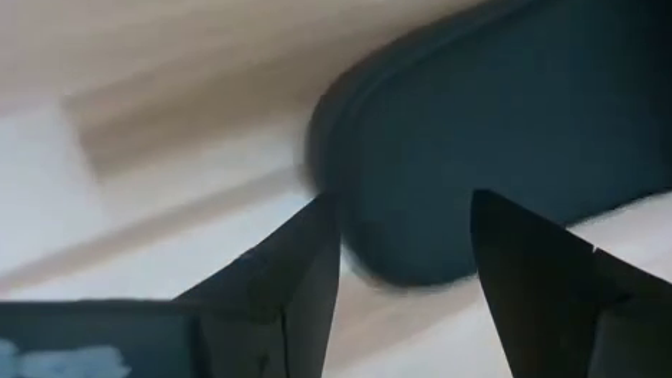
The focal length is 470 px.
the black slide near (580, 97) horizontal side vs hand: right
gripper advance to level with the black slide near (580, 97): 0.054 m
